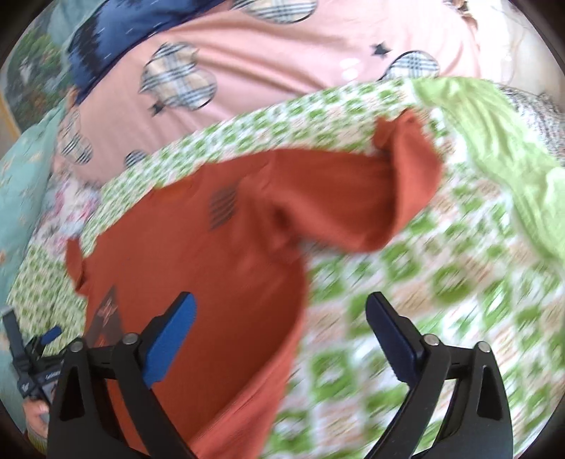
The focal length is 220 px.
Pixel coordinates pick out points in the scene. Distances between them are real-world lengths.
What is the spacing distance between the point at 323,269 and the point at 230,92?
44.3cm

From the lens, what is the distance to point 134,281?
32.1 centimetres

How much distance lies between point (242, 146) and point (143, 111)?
31.7cm

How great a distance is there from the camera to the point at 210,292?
0.263m

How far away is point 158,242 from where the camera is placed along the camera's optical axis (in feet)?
1.184

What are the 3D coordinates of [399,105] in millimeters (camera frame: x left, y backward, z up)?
(-233, -322, 250)

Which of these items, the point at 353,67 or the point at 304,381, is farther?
the point at 353,67

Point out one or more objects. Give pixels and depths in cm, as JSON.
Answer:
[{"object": "green checked sheet", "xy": [452, 284], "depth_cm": 16.6}]

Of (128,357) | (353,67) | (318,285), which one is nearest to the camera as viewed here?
(128,357)

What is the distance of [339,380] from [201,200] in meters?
0.355

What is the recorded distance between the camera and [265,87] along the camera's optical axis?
41.2cm

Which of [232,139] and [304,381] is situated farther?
[232,139]

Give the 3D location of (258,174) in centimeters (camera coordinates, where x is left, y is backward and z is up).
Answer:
(3.4, -34.0, 9.6)

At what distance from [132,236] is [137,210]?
0.278 feet

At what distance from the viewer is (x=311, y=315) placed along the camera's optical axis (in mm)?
201

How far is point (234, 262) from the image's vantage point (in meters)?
0.276

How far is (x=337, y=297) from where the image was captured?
0.664 feet

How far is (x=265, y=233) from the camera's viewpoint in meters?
0.278
